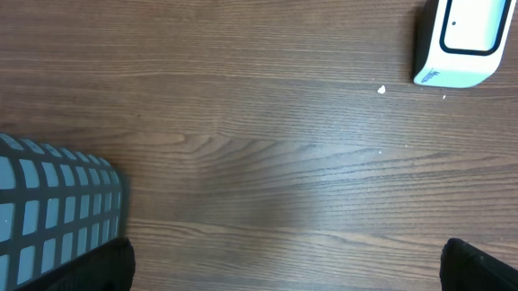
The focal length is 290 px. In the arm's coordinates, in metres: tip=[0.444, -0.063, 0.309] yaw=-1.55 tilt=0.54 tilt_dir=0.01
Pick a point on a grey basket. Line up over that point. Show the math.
Grey basket: at (61, 197)
Spot straight below the gripper: (280, 196)
Offset right in the picture ≈ -0.195 m
Offset up in the picture ≈ 0.006 m
Picture right, in the arm's axes = (cos(yaw), sin(yaw)) = (cos(-1.55), sin(-1.55)) = (0.021, -1.000)
Picture up, in the arm's axes = (-sin(yaw), cos(yaw)) = (1.000, 0.021)
Move = offset right × picture right + offset up × picture up = -0.195 × (0.021, -1.000) + 0.006 × (1.000, 0.021) = (0.002, 0.195) m
New position = tip + move = (0.444, -0.063) + (0.002, 0.195) = (0.446, 0.132) m
Distance to move = √(0.002² + 0.195²) = 0.195 m
Lined up before the move (within 0.02 m)? 0.195 ≥ 0.02, so no
